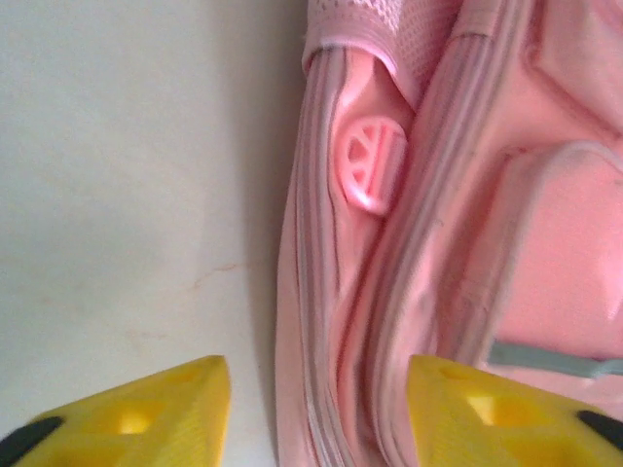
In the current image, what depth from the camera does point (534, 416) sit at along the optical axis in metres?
0.066

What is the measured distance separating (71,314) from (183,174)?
0.166ft

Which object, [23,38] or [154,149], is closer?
[23,38]

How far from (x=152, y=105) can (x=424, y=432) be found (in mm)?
110

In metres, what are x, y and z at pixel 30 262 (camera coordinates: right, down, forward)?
(-0.071, 0.008, 0.095)

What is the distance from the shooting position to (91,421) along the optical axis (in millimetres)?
63

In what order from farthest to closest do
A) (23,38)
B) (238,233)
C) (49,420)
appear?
(238,233)
(23,38)
(49,420)

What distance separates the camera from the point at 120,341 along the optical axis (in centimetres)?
11.4

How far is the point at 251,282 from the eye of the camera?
14.5 centimetres

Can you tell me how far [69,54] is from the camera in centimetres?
9.4

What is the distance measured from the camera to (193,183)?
122 mm

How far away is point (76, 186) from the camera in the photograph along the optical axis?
0.100m

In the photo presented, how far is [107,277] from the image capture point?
10.9 cm

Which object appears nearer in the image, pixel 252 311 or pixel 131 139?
pixel 131 139

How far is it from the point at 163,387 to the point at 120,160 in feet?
0.212

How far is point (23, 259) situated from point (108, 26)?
6.3 centimetres

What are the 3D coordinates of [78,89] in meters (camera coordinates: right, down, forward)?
(-0.060, -0.036, 0.097)

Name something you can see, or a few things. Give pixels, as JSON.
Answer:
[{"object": "pink plastic buckle", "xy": [374, 164]}]
